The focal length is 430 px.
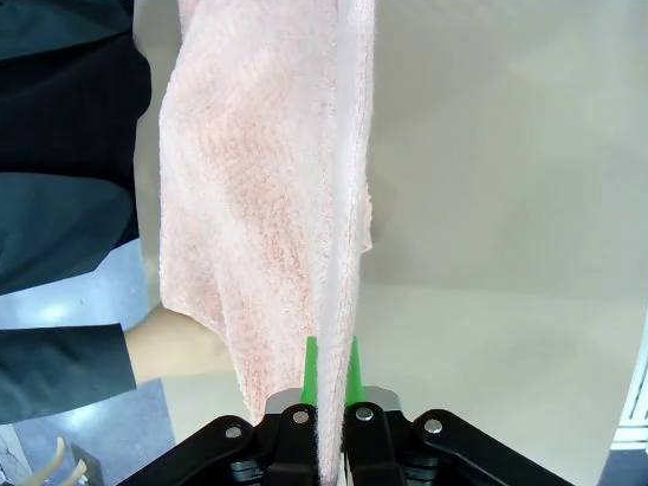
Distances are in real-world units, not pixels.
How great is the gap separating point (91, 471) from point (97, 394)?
268.7 centimetres

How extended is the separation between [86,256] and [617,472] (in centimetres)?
185.4

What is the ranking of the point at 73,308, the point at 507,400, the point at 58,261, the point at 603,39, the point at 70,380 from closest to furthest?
the point at 603,39 < the point at 70,380 < the point at 507,400 < the point at 58,261 < the point at 73,308

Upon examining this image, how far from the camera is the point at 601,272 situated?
35.7 cm

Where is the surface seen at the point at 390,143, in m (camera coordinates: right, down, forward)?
(0.064, -0.095, 0.400)

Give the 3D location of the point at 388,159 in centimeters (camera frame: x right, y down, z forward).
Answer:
(6.2, -8.1, 40.4)

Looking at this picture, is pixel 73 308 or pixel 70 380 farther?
pixel 73 308

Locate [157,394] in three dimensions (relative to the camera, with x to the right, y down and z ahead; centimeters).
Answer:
(-78.4, 70.8, 183.1)

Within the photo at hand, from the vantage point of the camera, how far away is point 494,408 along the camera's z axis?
0.419 meters

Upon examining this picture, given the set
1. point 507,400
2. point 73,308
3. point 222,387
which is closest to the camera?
point 507,400

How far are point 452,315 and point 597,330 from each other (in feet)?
0.513

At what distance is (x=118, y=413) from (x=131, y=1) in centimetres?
211.1

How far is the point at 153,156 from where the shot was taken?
0.492 m

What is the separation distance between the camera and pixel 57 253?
45.7 cm

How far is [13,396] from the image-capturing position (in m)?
0.327

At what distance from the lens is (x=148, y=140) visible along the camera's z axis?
49.0 centimetres

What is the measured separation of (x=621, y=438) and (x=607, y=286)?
364 mm

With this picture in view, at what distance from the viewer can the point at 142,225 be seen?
520 mm

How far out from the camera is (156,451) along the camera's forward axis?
76.72 inches

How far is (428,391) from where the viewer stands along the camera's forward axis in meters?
0.440

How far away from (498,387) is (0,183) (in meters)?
0.557

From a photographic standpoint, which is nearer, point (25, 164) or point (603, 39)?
point (603, 39)

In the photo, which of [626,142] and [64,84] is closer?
[626,142]
